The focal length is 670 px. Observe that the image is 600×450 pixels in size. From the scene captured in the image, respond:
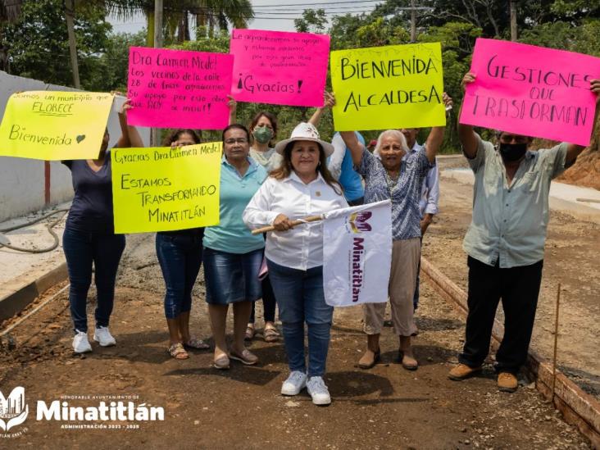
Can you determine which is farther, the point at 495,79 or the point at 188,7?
the point at 188,7

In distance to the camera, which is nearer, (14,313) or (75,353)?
(75,353)

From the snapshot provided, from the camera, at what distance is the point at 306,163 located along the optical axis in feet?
14.7

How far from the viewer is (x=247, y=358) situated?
17.2 feet

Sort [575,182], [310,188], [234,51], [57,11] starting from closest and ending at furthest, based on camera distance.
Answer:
[310,188]
[234,51]
[575,182]
[57,11]

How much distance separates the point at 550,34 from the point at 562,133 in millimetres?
30533

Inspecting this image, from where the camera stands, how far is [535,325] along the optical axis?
20.8ft

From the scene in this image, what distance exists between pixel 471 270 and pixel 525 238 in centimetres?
49

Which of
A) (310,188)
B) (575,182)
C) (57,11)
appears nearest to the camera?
(310,188)

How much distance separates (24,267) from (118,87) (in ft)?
124

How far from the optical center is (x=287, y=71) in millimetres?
5535

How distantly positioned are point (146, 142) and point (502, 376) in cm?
1897

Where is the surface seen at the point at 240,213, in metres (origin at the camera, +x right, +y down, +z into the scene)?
(-0.44, -0.09, 4.95)

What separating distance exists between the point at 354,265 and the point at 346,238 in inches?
7.6

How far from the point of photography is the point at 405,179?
4949mm

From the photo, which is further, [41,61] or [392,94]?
[41,61]

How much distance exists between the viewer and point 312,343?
180 inches

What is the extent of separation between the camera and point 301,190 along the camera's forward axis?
4512 mm

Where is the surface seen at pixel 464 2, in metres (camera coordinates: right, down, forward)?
(10.77, -14.55, 43.72)

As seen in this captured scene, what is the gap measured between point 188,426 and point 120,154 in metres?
2.05

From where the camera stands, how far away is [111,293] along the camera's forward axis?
5547 mm

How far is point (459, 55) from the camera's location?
4262 centimetres

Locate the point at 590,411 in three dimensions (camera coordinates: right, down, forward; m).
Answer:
(1.71, 1.10, 3.94)
